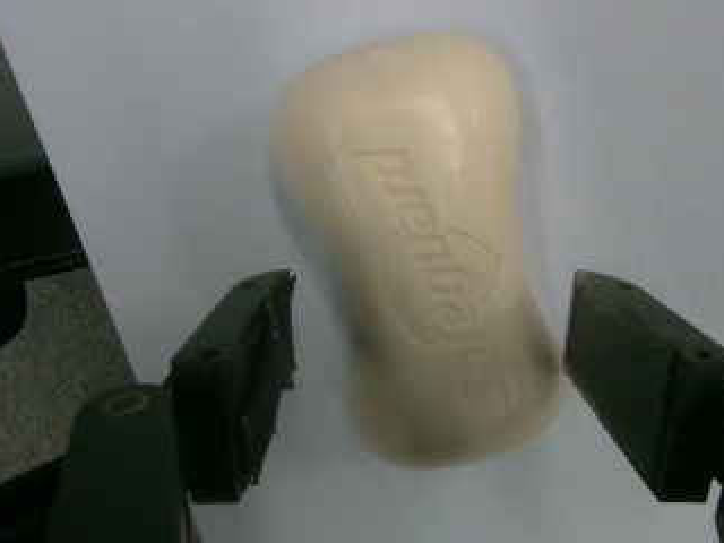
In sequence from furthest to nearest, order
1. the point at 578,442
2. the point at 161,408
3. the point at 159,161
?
the point at 578,442, the point at 159,161, the point at 161,408

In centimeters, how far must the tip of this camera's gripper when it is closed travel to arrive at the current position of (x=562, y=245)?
4.8

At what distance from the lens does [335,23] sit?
0.120 metres

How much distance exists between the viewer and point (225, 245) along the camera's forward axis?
132mm

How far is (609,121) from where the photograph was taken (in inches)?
4.92

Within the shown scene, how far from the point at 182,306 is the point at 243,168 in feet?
0.133

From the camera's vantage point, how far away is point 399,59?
0.104 metres

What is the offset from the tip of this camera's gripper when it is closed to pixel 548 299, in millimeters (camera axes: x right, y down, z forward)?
(38, 2, 25)

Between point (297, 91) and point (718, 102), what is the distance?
10.8cm

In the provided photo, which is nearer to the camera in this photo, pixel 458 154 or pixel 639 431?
pixel 639 431

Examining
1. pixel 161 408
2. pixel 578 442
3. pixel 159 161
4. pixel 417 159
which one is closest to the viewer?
pixel 161 408

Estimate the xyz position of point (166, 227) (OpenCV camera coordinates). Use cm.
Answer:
(-5.1, -1.2, 13.0)

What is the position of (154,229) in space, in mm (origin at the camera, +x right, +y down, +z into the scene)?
(-54, -11, 130)

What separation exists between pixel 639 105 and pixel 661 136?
0.011 m

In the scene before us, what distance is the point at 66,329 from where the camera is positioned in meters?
0.740

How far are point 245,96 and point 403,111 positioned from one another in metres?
0.045

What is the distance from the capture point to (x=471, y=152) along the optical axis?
104mm

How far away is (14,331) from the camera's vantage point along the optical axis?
370mm

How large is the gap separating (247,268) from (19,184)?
0.674 ft

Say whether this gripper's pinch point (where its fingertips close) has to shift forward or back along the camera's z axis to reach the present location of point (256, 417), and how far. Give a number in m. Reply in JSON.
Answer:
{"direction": "back", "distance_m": 0.035}

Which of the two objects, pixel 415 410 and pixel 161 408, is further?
pixel 415 410

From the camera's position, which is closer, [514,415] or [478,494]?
[514,415]

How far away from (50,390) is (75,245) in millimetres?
616

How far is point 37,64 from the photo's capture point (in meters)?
0.121

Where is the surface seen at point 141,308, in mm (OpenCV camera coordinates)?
(-58, 10, 133)

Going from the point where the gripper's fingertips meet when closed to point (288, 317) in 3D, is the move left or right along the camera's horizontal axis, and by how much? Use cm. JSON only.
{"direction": "left", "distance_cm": 2.9}

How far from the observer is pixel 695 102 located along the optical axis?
0.123m
